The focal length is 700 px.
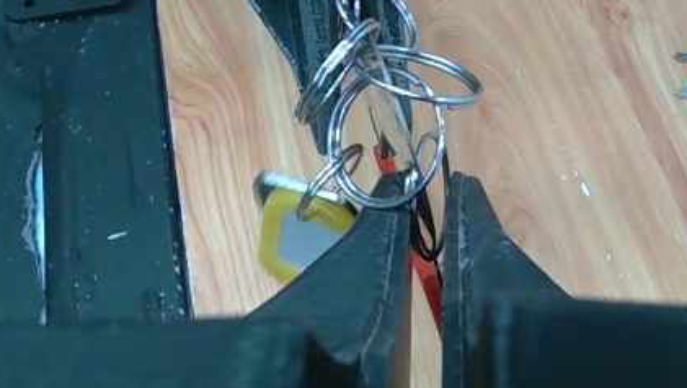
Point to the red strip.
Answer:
(423,277)

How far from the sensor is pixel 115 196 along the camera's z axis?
376mm

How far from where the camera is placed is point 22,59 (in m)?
0.406

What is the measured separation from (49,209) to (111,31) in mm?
110

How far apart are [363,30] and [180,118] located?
0.850 feet

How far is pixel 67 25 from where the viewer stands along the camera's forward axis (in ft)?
1.365

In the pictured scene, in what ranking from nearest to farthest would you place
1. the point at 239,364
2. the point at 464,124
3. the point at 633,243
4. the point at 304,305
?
the point at 239,364 < the point at 304,305 < the point at 633,243 < the point at 464,124

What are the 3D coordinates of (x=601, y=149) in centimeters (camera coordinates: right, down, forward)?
(14.5, -2.5, 38.1)

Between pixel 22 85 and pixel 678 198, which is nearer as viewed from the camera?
pixel 678 198

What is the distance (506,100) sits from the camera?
0.394 meters

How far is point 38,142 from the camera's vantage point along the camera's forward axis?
38.7 centimetres

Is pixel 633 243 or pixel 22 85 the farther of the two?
pixel 22 85

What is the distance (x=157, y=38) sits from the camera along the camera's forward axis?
16.37 inches

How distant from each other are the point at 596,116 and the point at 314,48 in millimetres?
271

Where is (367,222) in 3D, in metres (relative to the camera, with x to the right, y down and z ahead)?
(0.004, 0.004, 0.118)

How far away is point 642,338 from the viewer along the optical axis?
3.3cm

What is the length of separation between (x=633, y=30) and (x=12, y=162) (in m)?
0.361

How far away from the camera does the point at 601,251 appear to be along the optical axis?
359mm

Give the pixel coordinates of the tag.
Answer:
[297, 224]
